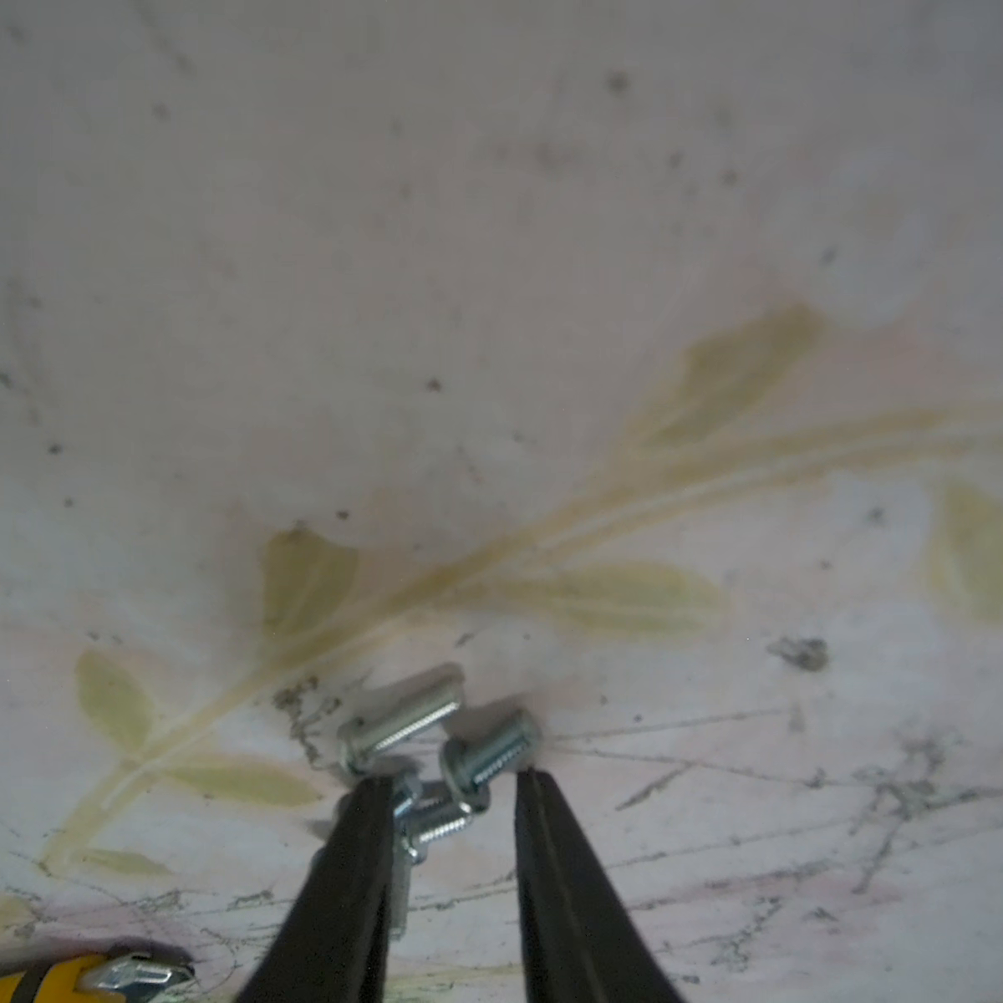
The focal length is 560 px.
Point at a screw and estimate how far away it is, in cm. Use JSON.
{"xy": [479, 761], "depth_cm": 9.3}
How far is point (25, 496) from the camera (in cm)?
7.1
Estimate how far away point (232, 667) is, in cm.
8.8
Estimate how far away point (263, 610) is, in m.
0.08
